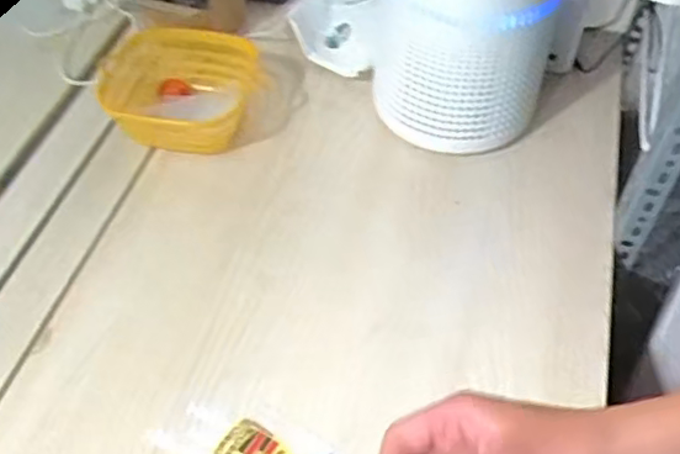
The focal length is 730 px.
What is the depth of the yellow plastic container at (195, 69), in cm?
86.0
